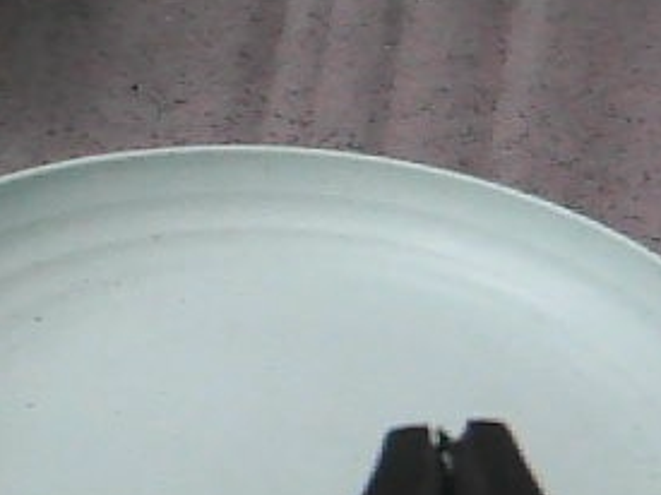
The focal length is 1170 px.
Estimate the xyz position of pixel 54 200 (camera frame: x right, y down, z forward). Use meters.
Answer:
(-0.066, -0.012, 0.293)

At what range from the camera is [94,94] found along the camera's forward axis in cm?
39.4

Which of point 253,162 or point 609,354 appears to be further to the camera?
point 253,162

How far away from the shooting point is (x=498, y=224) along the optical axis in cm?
30.5

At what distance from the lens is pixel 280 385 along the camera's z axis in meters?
0.259

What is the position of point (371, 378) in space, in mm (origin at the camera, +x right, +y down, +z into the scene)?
(9, 29, 262)

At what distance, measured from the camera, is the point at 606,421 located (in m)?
0.254

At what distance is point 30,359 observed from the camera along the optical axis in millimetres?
260

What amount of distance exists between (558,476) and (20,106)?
22.1 cm

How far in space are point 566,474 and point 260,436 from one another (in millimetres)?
63

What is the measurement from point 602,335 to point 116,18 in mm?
257

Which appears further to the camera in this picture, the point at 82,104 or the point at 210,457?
the point at 82,104

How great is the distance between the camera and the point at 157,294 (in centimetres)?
28.2

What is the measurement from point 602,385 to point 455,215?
0.067m

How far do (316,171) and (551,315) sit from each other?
73 mm

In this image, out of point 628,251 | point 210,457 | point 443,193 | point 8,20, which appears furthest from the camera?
point 8,20

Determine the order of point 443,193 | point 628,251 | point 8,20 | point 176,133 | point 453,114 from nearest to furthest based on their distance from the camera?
point 628,251, point 443,193, point 176,133, point 453,114, point 8,20

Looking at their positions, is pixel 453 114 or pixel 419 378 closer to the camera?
pixel 419 378

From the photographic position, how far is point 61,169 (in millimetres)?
291

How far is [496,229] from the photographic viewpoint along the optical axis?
0.305 m

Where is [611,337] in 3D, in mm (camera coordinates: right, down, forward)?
(67, 22, 275)

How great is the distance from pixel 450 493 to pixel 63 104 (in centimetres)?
31.1

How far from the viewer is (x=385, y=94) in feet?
1.370
